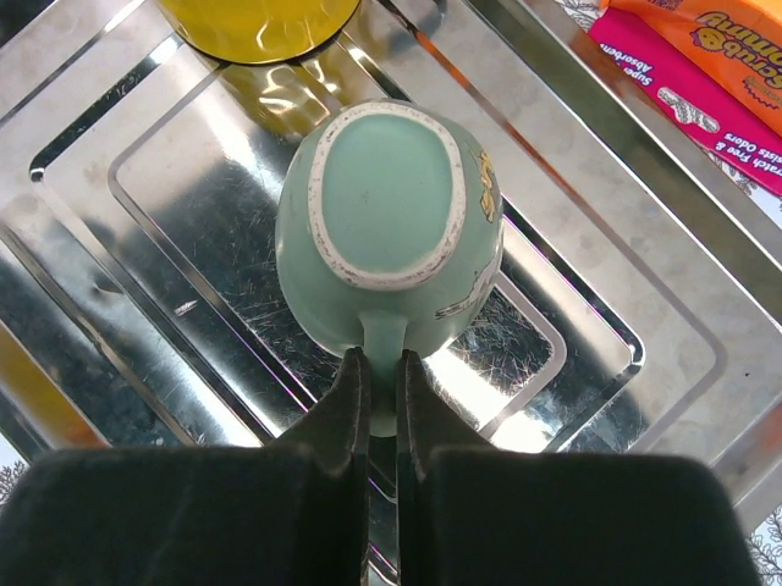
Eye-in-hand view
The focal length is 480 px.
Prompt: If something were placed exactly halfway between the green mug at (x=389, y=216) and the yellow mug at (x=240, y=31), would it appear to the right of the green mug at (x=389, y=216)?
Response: No

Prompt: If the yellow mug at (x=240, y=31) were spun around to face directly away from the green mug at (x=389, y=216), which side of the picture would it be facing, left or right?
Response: Left

